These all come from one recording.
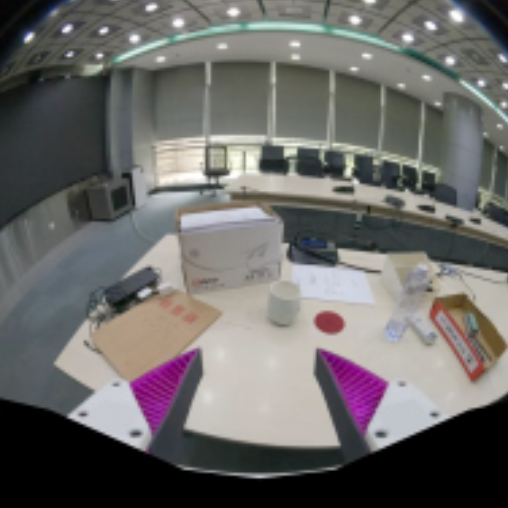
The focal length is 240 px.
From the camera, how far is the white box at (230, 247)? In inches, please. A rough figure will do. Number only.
27
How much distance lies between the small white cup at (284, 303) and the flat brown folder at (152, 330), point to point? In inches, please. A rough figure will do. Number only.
15
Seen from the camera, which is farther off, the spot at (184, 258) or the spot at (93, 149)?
spot at (93, 149)
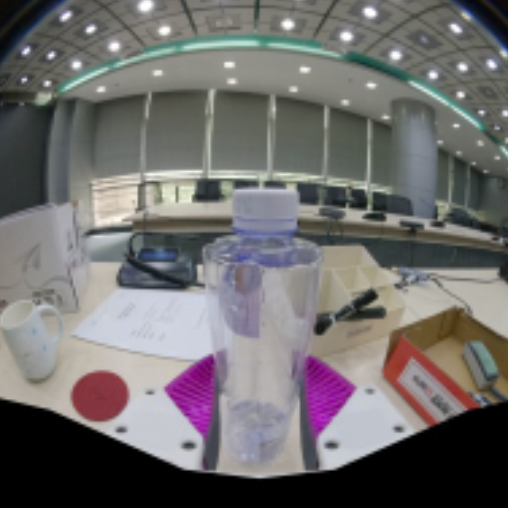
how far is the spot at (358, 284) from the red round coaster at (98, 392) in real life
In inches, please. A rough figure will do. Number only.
18
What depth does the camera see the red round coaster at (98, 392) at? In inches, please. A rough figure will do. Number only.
8
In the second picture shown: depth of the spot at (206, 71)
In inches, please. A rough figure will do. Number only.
126
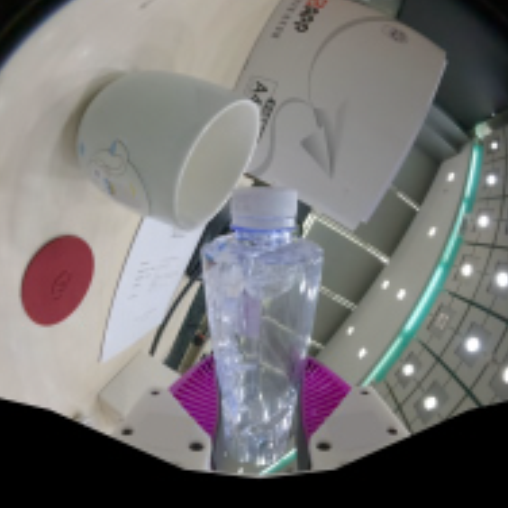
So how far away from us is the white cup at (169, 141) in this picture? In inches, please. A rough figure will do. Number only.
3
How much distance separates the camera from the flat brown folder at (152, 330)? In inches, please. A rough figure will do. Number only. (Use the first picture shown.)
23
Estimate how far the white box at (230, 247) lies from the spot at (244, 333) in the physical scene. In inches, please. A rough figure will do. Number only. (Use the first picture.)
10
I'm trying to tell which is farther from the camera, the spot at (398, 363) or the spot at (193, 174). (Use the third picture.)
spot at (398, 363)
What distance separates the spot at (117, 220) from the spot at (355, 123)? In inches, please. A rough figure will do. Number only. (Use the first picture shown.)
216
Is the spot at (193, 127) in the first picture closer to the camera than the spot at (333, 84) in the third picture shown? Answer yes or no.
No.
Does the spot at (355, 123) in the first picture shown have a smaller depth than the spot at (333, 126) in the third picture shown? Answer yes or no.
No.
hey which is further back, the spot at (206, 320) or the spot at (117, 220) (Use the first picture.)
spot at (117, 220)
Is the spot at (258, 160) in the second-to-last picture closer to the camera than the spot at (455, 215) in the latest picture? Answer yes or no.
No.
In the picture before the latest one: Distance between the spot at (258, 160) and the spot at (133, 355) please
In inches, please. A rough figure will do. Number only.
204
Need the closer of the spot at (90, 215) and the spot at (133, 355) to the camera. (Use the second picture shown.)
spot at (133, 355)
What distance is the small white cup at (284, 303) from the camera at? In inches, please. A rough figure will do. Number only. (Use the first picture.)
23
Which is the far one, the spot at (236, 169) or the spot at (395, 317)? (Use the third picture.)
spot at (395, 317)
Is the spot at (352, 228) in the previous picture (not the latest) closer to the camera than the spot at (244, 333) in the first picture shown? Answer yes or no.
No.
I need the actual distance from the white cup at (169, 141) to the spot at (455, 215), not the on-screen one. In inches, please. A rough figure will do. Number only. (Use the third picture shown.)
167
